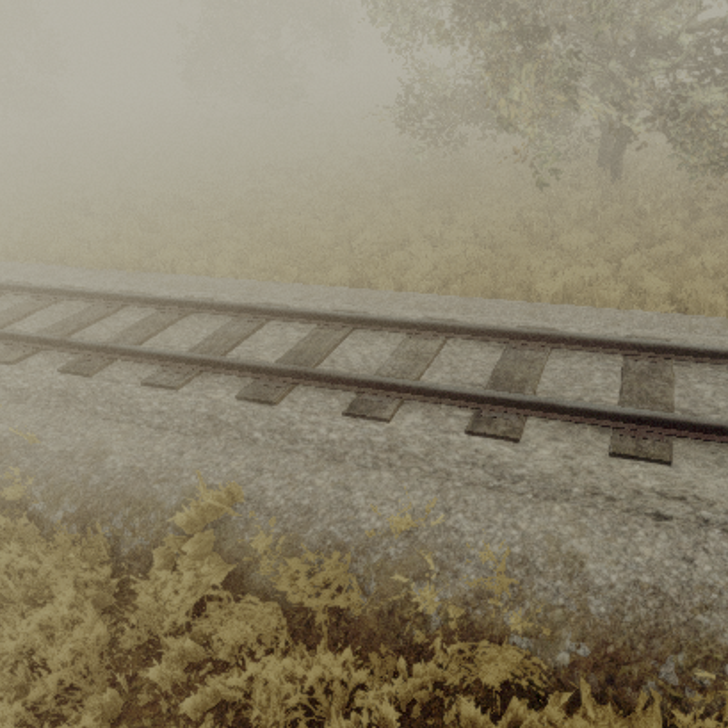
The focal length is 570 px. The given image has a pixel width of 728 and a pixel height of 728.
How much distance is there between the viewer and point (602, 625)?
389cm

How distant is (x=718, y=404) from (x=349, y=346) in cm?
451

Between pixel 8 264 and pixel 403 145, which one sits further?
pixel 403 145

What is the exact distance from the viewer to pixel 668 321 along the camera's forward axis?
7.55m

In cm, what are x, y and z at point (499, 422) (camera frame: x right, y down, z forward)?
(140, 61, 568)

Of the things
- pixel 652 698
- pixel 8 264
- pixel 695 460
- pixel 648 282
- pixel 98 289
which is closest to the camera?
pixel 652 698

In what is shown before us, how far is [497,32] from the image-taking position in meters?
10.2

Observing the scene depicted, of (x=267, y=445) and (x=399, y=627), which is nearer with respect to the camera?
(x=399, y=627)

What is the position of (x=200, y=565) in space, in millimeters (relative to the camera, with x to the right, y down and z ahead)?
(-1369, 1739, 5079)

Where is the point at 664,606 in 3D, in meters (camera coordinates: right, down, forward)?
(2.21, 1.78, 3.86)

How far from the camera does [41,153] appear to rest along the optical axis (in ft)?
100

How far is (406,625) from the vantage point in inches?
175

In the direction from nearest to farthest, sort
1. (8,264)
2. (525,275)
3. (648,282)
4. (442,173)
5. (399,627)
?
(399,627) < (648,282) < (525,275) < (8,264) < (442,173)

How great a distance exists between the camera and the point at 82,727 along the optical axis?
4.31 metres

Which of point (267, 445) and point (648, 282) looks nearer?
point (267, 445)

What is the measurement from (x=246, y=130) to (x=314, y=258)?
24732 millimetres

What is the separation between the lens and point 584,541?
4432 millimetres

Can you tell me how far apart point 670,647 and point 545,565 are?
40.4 inches

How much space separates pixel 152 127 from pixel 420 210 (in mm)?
28048

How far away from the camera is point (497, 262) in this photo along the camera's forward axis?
419 inches

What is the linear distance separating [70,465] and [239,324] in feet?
9.88

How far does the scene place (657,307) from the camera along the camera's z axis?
339 inches
